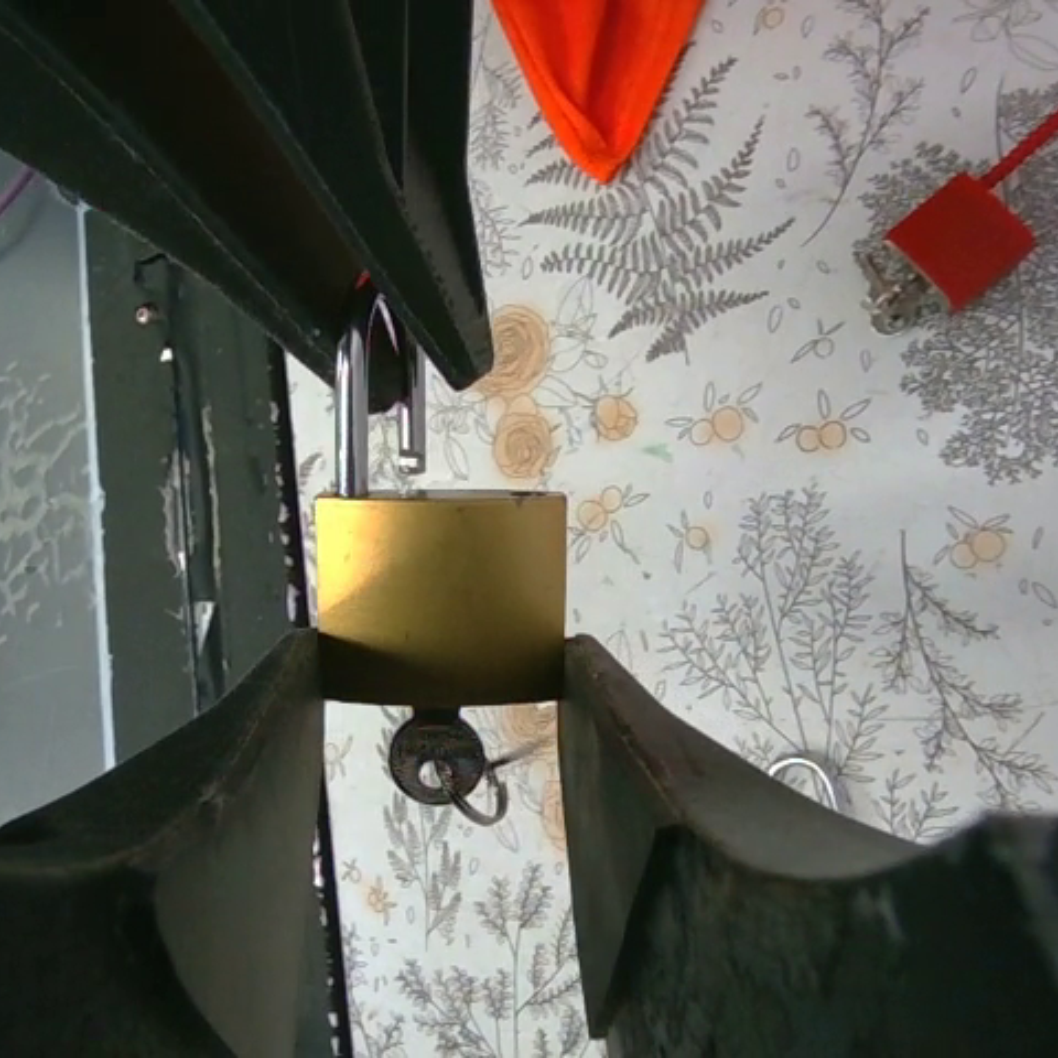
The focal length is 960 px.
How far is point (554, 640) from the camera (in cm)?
14.2
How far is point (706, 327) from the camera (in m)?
0.357
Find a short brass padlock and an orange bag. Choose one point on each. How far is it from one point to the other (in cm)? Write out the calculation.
Short brass padlock: at (437, 560), depth ≈ 13.7 cm
Orange bag: at (594, 45), depth ≈ 37.9 cm
Difference in the image plane ≈ 21.0 cm
Depth difference = 37.9 - 13.7 = 24.2 cm
Straight-line distance = sqrt(difference in the image plane^2 + depth difference^2) = sqrt(21.0^2 + 24.2^2) = 32.0 cm
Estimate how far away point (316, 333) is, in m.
0.139
